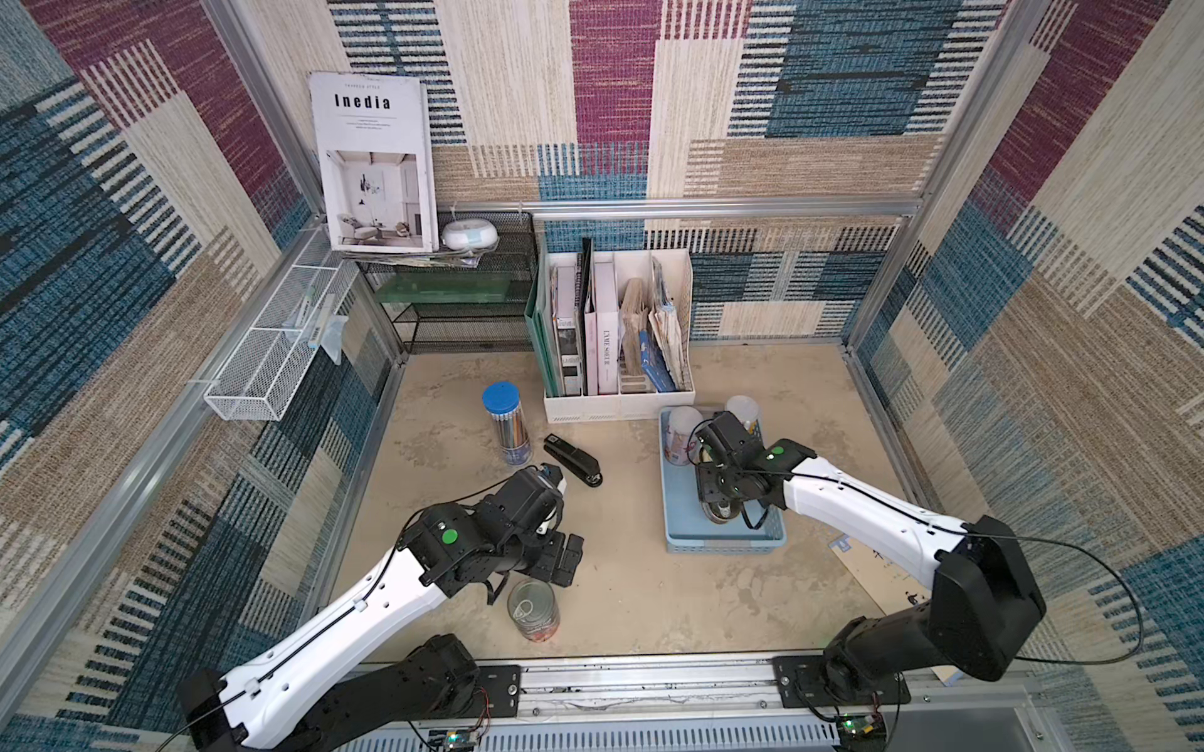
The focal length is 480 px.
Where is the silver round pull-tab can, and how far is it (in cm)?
(532, 604), 73.5 cm
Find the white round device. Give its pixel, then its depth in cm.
(473, 233), 87.1 cm
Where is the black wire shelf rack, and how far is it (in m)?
(456, 301), 0.970 m
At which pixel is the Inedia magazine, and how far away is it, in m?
(380, 192), 0.798 m
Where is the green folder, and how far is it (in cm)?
(540, 310), 84.7 cm
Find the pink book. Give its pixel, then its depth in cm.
(603, 360), 101.3 cm
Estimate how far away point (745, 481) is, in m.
0.623
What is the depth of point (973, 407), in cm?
86.7
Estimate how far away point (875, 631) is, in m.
0.598
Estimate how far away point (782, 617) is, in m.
0.824
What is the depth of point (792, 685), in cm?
74.5
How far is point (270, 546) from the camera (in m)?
0.800
